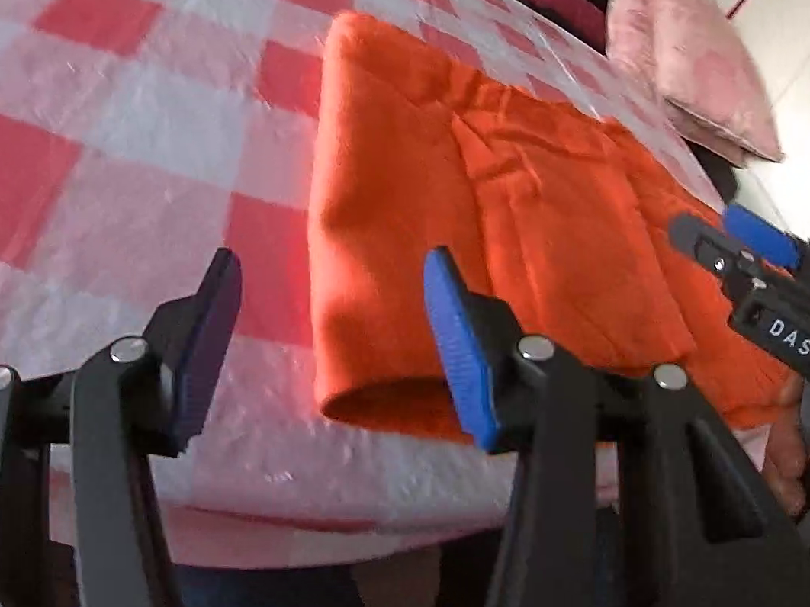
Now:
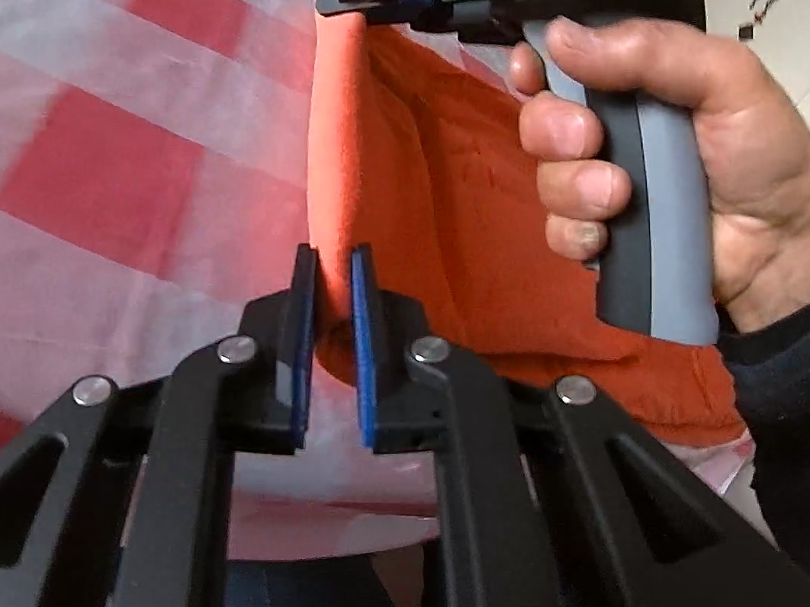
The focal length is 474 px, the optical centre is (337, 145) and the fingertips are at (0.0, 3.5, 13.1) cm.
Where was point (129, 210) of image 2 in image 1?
out of view
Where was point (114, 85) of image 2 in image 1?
[8, 97]
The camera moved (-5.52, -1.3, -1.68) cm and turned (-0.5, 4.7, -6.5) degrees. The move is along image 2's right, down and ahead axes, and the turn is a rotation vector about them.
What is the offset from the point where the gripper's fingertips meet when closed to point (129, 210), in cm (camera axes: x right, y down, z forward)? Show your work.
In image 1: out of view, so can't triangulate
Depth: about 12.8 cm
Right of the camera: about -6.1 cm
Down from the camera: about 1.9 cm
From the fingertips = (right, down, depth) - fingertips = (-6.1, 1.9, 12.8) - (0.0, 3.5, 13.1) = (-6.1, -1.6, -0.3) cm
Would closing now pinch that exact spot? no
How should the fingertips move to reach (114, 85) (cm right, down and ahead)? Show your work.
In image 1: (8, 97)
Lens distortion: too large to triangulate
Depth: about 15.4 cm
Right of the camera: about -7.9 cm
Down from the camera: about -2.1 cm
From the fingertips = (right, down, depth) - fingertips = (-7.9, -2.1, 15.4) - (0.0, 3.5, 13.1) = (-7.9, -5.6, 2.3) cm
Would closing now pinch that exact spot? no
